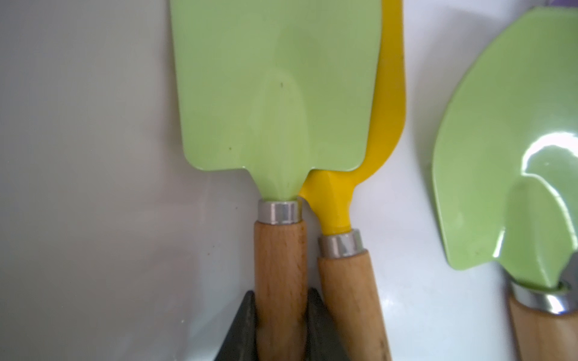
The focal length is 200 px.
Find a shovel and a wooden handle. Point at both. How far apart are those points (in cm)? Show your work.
Shovel: at (506, 151), depth ≈ 8.2 cm
Wooden handle: at (348, 279), depth ≈ 7.4 cm
Difference across the image ≈ 8.1 cm
Depth difference = 8.2 − 7.4 = 0.8 cm
Distance = √(difference across the image² + depth difference²) = √(8.1² + 0.8²) = 8.1 cm
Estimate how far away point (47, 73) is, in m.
0.082
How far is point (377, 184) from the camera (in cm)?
9.4
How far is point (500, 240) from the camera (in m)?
0.091
